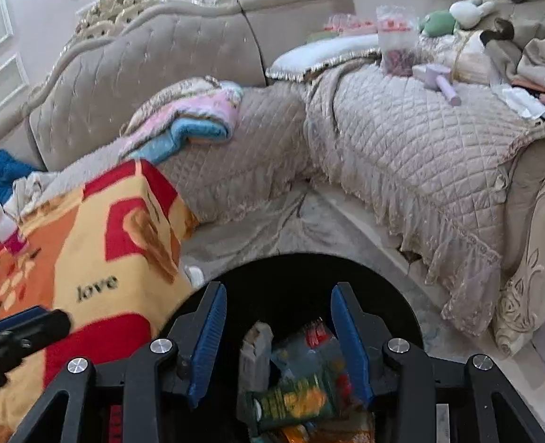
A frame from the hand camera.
What is the distance between the camera and the point at (263, 146)?
Answer:
Maybe 110.4 cm.
How far back from the lens is the point at (337, 203)?
Answer:
Roughly 109.1 cm from the viewpoint.
Compute the depth of the point at (348, 2) in camera coordinates.
Answer:
Depth: 148.0 cm.
Which is nearer to the camera, would you say: the point at (372, 68) or the point at (415, 429)?
Answer:
Going with the point at (415, 429).
Could you work out the distance between the point at (289, 198) and the point at (372, 68)?
Answer:
Just about 66.0 cm.
What is the distance between the point at (348, 2) and the point at (48, 171), measured point to point?
Answer:
That's roughly 224.3 cm.
I'd like the distance from the camera to the point at (289, 198).
Answer:
Somewhere near 121.2 cm.
